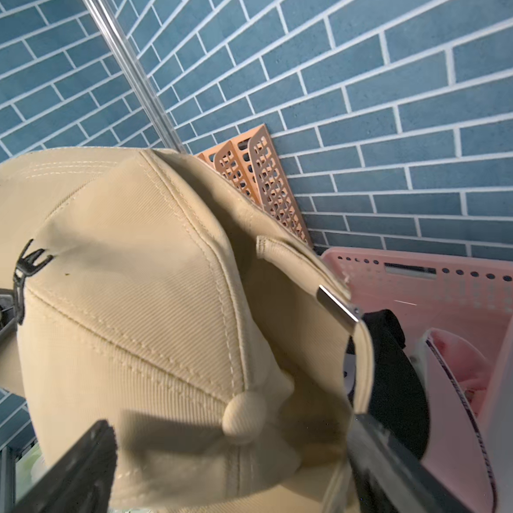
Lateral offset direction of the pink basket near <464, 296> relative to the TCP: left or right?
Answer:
Right, no doubt.
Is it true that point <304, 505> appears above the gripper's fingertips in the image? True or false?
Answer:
False.
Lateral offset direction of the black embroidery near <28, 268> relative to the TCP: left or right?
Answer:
Left, no doubt.
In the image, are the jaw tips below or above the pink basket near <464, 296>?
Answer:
The jaw tips appear below the pink basket near <464, 296> in the image.
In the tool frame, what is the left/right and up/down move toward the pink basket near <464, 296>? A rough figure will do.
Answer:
It's 31 cm to the right and 13 cm down in the gripper's frame.
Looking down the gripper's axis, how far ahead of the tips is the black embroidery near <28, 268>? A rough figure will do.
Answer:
The black embroidery near <28, 268> is 6 cm ahead.
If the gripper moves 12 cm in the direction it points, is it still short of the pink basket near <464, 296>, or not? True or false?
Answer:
true
